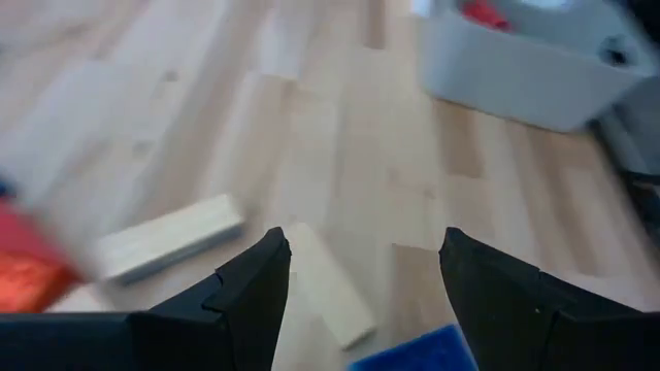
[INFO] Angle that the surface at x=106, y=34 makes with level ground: 0°
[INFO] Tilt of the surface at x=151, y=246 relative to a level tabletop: 1°
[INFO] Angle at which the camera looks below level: 55°
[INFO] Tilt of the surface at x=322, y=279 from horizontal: 0°
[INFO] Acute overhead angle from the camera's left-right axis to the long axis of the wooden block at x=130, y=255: 32°
